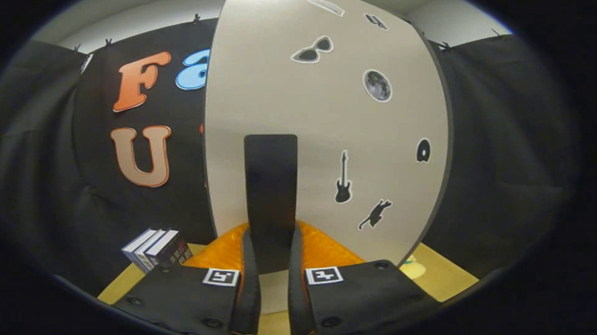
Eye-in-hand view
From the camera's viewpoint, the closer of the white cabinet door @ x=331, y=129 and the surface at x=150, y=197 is the white cabinet door @ x=331, y=129.
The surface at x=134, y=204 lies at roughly 715 mm from the camera.
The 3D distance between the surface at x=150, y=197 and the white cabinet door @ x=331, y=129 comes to 890 mm.
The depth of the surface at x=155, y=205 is 726 mm.
